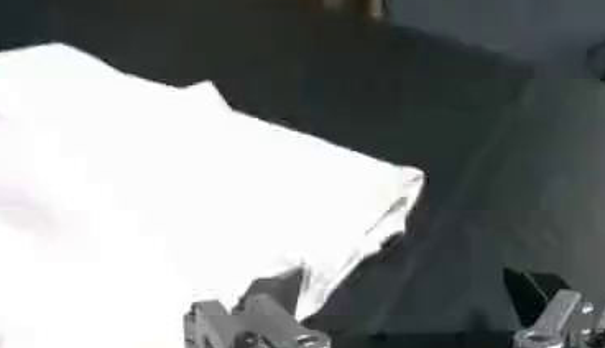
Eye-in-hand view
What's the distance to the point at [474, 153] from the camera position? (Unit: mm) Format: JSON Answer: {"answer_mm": 337}
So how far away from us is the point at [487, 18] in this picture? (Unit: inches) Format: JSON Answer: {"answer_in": 139.8}
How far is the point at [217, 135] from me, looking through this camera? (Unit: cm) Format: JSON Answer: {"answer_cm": 29.6}
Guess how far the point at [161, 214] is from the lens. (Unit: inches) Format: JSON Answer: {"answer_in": 9.5}
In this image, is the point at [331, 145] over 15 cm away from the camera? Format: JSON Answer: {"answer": true}
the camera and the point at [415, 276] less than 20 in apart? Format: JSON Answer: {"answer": true}
